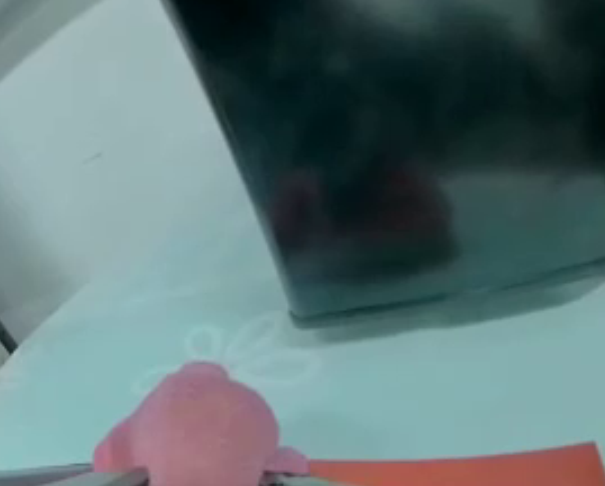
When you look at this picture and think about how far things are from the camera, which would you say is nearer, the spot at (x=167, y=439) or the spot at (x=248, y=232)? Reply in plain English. Comparing how far the spot at (x=167, y=439) and the spot at (x=248, y=232) are from the camera, the nearer is the spot at (x=167, y=439).
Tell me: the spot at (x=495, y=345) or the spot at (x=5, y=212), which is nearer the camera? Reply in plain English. The nearer to the camera, of the spot at (x=495, y=345) and the spot at (x=5, y=212), is the spot at (x=495, y=345).
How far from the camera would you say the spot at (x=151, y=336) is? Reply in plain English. The camera depth at the spot at (x=151, y=336) is 12.3 in.
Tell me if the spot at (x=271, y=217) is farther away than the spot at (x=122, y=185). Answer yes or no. No
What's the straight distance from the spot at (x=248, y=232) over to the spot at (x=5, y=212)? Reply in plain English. The vector from the spot at (x=248, y=232) to the spot at (x=5, y=212) has a length of 34.6 in.
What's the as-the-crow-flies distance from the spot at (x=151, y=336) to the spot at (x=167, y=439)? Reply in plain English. The distance separating the spot at (x=151, y=336) and the spot at (x=167, y=439) is roughly 9.9 in.
